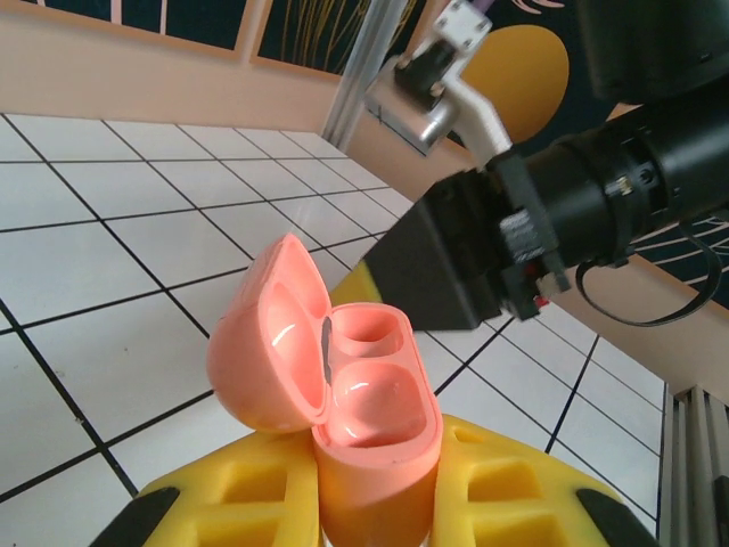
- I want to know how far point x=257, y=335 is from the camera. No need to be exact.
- about 6 cm
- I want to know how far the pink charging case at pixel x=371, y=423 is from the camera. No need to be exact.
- about 8 cm
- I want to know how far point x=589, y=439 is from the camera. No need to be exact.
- about 43 cm
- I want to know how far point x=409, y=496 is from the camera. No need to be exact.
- about 7 cm
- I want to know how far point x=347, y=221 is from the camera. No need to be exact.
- about 60 cm
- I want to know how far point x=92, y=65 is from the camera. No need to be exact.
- about 50 cm
